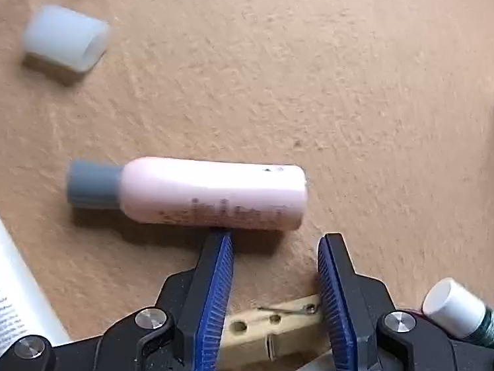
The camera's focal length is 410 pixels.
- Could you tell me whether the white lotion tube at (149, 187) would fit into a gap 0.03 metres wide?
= Yes.
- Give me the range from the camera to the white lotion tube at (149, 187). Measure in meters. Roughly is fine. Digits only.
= 0.11
